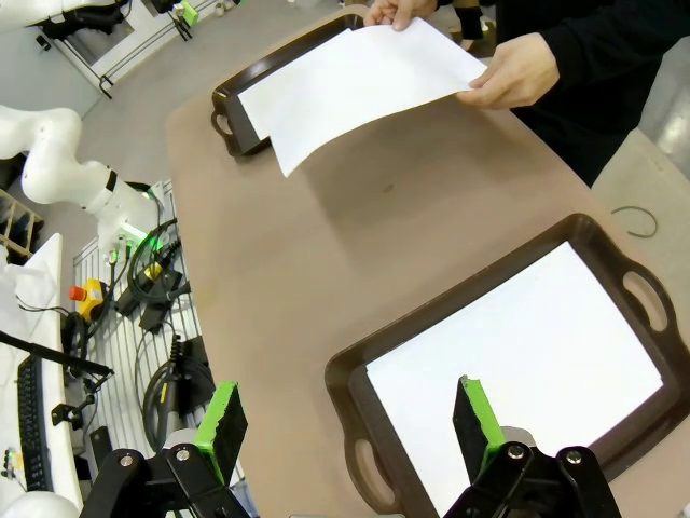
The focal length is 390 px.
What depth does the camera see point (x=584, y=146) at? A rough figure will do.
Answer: I'd say 62 centimetres.
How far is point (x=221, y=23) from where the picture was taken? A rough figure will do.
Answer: 323 centimetres.
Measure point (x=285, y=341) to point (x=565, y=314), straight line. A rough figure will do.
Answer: It's about 36 centimetres.
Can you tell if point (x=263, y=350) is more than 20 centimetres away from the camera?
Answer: Yep.
